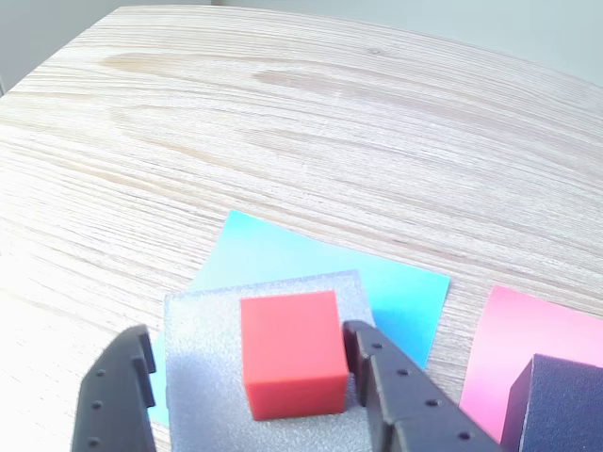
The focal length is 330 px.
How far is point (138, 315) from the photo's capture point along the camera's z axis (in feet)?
0.726

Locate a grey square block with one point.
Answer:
[203,378]

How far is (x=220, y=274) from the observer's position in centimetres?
23.7

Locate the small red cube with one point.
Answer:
(290, 351)

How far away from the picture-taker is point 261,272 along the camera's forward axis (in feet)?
0.781
